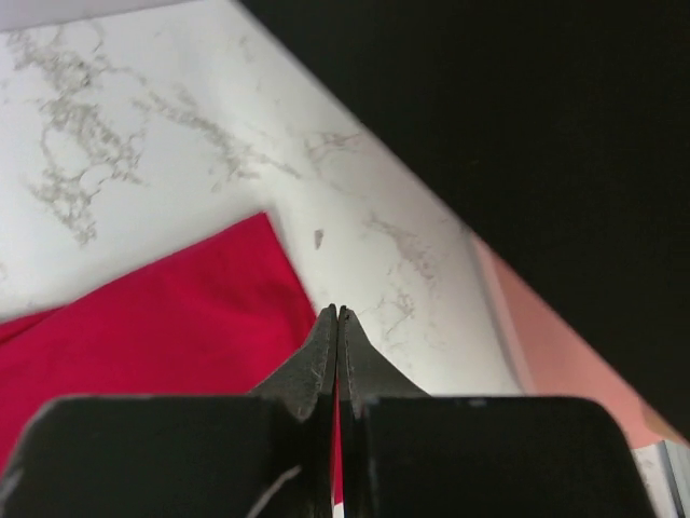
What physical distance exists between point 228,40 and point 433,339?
255 mm

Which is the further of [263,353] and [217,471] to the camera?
[263,353]

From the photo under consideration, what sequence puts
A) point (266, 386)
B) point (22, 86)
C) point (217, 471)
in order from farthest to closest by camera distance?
point (22, 86), point (266, 386), point (217, 471)

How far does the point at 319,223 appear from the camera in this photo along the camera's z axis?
0.29m

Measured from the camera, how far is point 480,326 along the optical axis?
1.046 ft

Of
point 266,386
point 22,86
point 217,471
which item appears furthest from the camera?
point 22,86

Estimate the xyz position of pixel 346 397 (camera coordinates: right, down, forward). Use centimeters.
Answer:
(0.1, 2.5, 7.6)

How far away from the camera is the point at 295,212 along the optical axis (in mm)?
292

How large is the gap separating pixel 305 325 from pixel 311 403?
21.5 centimetres

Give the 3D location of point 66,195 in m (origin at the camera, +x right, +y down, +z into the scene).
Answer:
(-0.174, -0.040, 0.263)

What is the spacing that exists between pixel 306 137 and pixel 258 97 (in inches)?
1.66

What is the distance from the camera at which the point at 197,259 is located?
267 mm

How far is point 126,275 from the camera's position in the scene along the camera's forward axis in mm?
264

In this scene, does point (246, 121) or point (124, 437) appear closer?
point (124, 437)

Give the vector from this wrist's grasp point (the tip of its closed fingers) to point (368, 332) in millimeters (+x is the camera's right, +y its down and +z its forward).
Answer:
(20, 31, 152)

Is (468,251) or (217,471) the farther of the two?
(468,251)

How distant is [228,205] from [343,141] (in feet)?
0.30

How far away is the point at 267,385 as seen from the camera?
0.08 m

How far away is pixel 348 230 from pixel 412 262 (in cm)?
5.3

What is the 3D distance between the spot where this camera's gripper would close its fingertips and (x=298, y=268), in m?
0.15

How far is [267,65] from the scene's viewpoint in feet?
0.95

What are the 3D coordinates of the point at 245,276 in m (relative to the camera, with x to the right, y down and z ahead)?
(-0.063, 0.011, 0.274)

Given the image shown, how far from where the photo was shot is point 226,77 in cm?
28.4

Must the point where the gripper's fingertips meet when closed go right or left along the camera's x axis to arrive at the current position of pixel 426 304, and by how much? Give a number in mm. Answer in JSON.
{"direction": "right", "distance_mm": 63}

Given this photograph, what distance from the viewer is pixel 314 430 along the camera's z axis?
4.5cm

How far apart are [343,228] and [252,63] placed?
12.9cm

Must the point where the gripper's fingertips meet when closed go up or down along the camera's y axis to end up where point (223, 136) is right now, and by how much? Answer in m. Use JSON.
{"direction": "up", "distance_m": 0.104}
